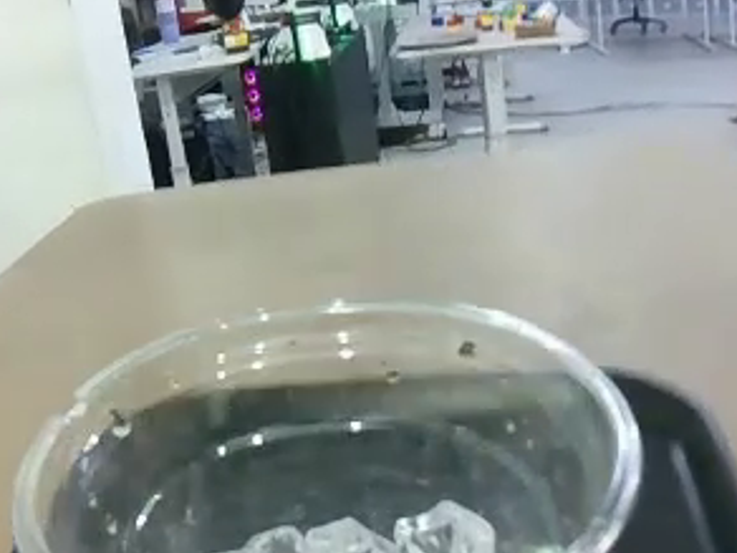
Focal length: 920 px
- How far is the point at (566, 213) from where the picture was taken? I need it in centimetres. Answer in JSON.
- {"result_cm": 59.7}
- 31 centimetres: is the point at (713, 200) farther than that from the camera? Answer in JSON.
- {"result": true}
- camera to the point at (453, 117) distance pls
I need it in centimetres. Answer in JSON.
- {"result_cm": 444.2}
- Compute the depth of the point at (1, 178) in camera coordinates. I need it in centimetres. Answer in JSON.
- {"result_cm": 179.1}
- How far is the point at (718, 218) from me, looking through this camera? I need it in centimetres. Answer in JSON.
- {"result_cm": 54.8}
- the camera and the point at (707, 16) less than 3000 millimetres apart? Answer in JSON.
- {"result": false}
